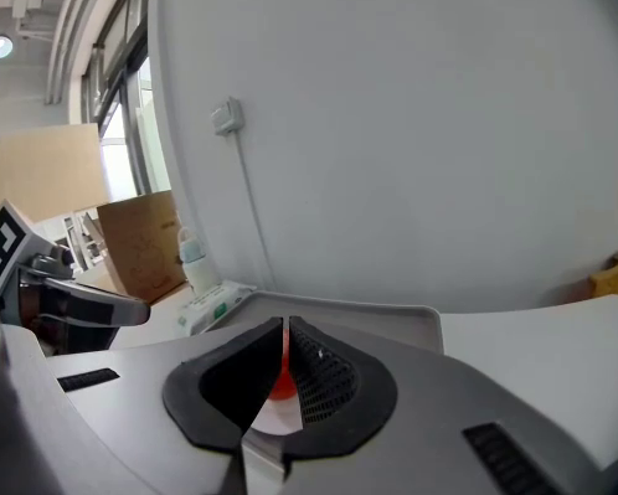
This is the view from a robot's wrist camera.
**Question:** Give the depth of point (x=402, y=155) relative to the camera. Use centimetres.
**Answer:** It's 34 cm away.

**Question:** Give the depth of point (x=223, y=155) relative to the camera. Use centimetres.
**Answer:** It's 49 cm away.

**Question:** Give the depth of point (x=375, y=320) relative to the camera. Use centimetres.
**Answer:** It's 30 cm away.

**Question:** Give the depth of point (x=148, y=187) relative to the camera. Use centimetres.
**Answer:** It's 115 cm away.

